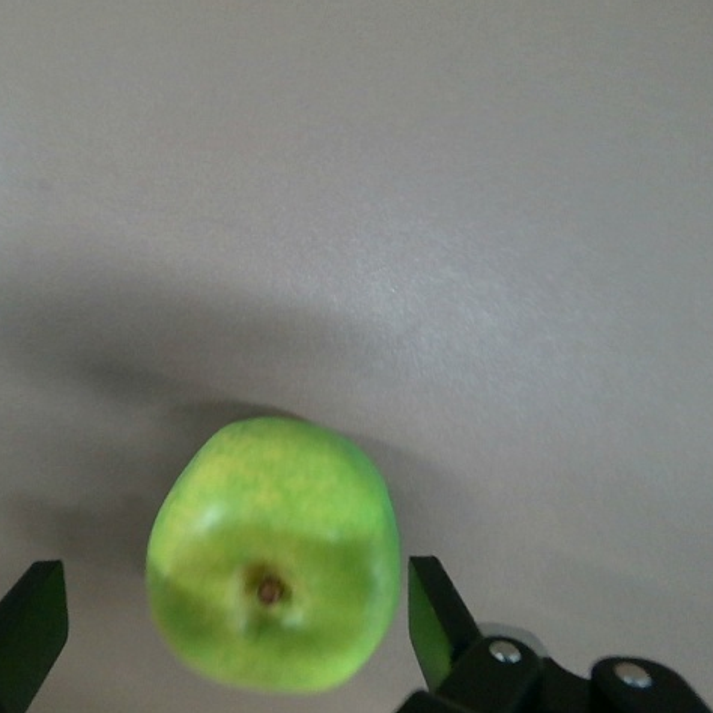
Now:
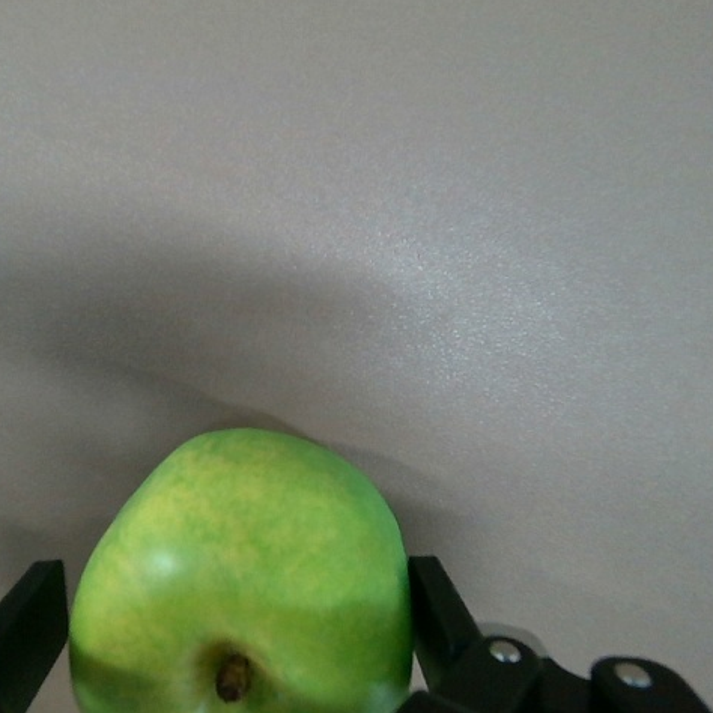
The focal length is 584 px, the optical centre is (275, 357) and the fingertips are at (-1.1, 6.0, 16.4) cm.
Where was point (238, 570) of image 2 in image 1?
[269, 507]
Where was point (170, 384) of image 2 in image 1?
[195, 388]
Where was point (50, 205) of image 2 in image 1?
[100, 253]
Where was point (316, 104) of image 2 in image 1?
[307, 167]
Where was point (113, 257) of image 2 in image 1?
[150, 292]
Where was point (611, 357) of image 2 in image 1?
[546, 354]
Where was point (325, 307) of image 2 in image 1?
[321, 323]
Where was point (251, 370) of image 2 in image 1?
[262, 375]
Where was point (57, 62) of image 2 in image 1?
[104, 143]
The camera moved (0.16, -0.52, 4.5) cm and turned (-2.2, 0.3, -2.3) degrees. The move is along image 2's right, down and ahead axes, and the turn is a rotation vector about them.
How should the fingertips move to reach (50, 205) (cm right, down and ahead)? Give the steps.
Match in image 1: (100, 253)
Lens distortion: small
With the camera's turn undone = (100, 253) rotated by (2.2, -0.3, 2.3) degrees = (100, 222)
Parallax in x = 100 − 50 = 50 px
Pixels from centre = 100 − 275 = -175 px
Depth = (focal length × move right − pixels from centre × move ahead) ÷ parallax = (584 × 0.16 − (-175) × 4.5) ÷ 50 = (93.44 − (-787.5)) ÷ 50 = 880.94 ÷ 50 = 17.6 cm
Right of the camera = (x − centre x) × depth ÷ focal length = (50 − 275) × 17.6 ÷ 584 = -6.8 cm
Down from the camera = (y − centre y) × depth ÷ focal length = (205 − 357) × 17.6 ÷ 584 = -4.6 cm
Offset = (right, down, depth) − fingertips = (-6.8, -4.6, 17.6) − (-1.1, 6.0, 16.4) = (-5.7, -10.6, 1.2) cm
Between the fingers? no
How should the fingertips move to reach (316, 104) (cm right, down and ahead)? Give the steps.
Match in image 1: (307, 167)
Lens distortion: small
With the camera's turn undone = (307, 167) rotated by (2.2, -0.3, 2.3) degrees = (312, 143)
Parallax in y = 143 − 104 = 39 px
Pixels from centre = 143 − 357 = -214 px
Depth = (focal length × move down − pixels from centre × move ahead) ÷ parallax = (584 × (-0.52) − (-214) × 4.5) ÷ 39 = (-303.68 − (-963)) ÷ 39 = 659.32 ÷ 39 = 16.9 cm
Right of the camera = (x − centre x) × depth ÷ focal length = (316 − 275) × 16.9 ÷ 584 = 1.2 cm
Down from the camera = (y − centre y) × depth ÷ focal length = (104 − 357) × 16.9 ÷ 584 = -7.3 cm
Offset = (right, down, depth) − fingertips = (1.2, -7.3, 16.9) − (-1.1, 6.0, 16.4) = (2.3, -13.3, 0.5) cm
Between the fingers? no
